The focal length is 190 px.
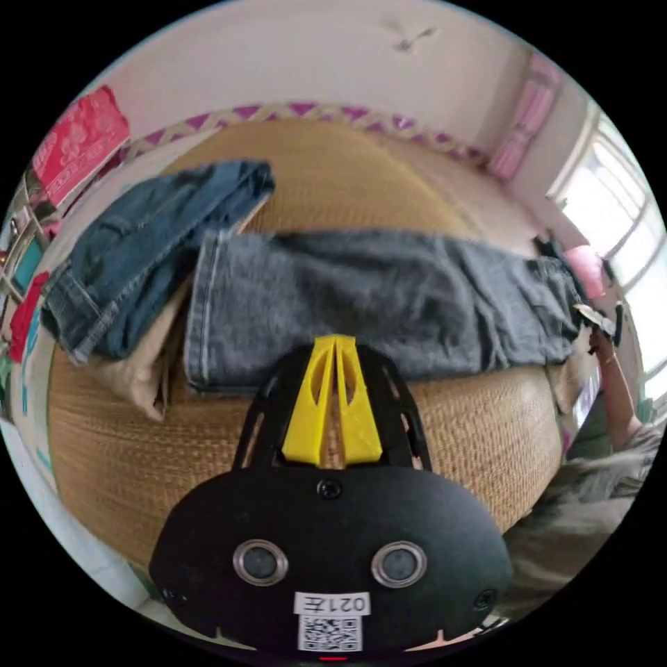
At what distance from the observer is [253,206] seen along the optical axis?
0.236 meters
